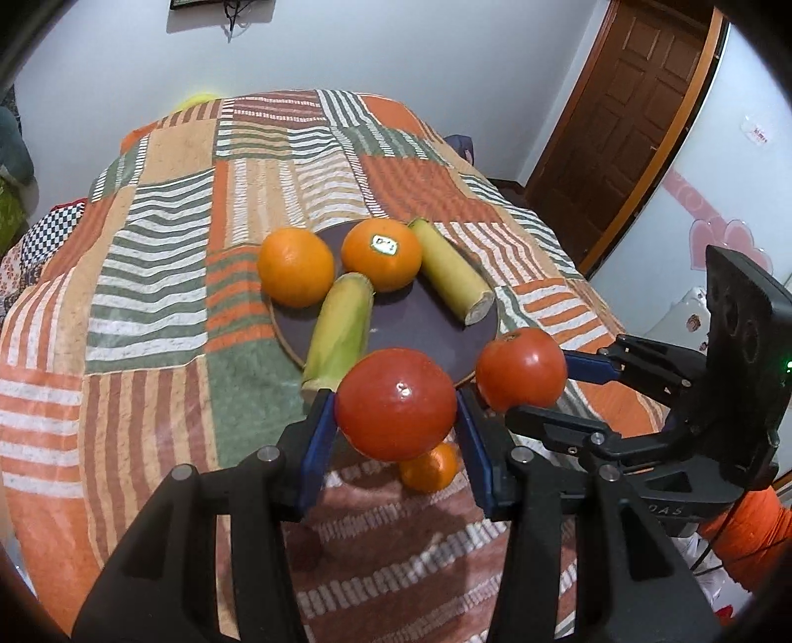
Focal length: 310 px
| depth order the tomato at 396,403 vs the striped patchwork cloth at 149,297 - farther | the striped patchwork cloth |
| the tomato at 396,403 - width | 43 mm |
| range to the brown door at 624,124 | 1178 mm |
